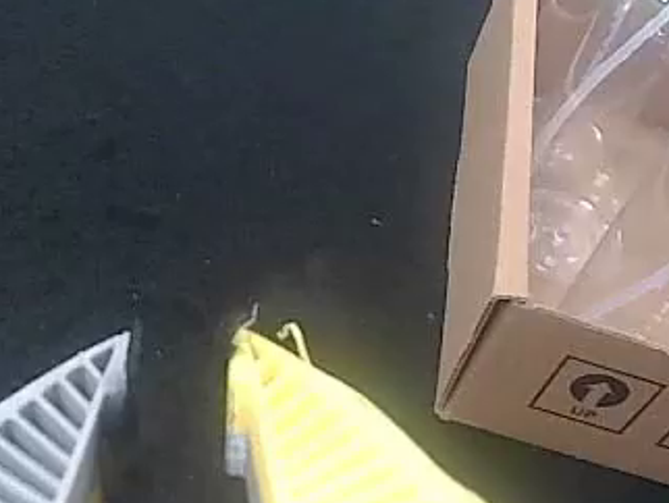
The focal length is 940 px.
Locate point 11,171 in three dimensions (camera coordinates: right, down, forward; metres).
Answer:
(-0.098, -0.024, 0.277)

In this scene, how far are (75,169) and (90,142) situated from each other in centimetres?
1.3

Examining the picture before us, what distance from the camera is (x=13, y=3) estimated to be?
1.078 ft

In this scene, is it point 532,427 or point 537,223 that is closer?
point 532,427

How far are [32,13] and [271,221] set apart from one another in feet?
0.408

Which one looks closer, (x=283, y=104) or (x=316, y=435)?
(x=316, y=435)

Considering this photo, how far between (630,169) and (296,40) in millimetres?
126

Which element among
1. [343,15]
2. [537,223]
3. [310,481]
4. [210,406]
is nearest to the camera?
[310,481]

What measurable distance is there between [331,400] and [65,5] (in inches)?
10.13

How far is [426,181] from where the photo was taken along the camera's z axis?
0.313m

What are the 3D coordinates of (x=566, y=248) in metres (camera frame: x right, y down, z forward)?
(0.070, -0.001, 0.296)

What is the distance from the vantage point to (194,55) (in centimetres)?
33.1

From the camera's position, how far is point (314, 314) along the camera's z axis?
268 mm

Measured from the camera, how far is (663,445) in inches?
9.30

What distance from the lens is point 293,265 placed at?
278mm

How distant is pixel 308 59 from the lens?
0.343m

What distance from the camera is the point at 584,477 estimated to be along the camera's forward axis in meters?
0.252

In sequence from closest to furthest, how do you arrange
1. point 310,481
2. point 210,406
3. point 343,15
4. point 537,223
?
point 310,481 < point 210,406 < point 537,223 < point 343,15

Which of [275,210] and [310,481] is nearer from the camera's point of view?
[310,481]

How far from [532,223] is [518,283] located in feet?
0.276

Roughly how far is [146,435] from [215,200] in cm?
8.3

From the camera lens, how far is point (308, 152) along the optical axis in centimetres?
31.1

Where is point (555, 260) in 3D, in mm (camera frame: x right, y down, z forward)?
(66, 2, 292)
